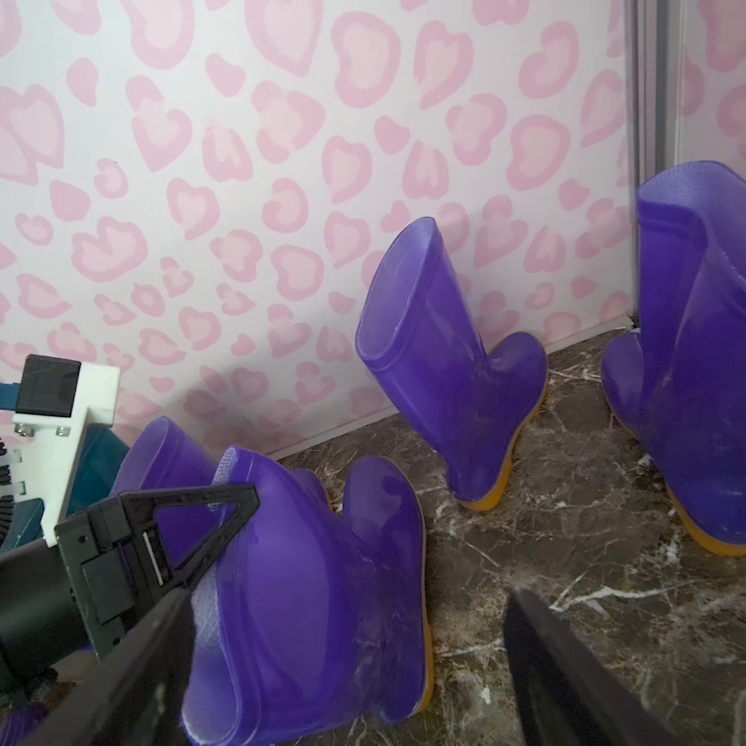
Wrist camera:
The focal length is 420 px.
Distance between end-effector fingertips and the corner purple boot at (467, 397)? 34.6 cm
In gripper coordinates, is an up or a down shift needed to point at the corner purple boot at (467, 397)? down
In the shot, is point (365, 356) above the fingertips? yes
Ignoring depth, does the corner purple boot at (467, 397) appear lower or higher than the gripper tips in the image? higher
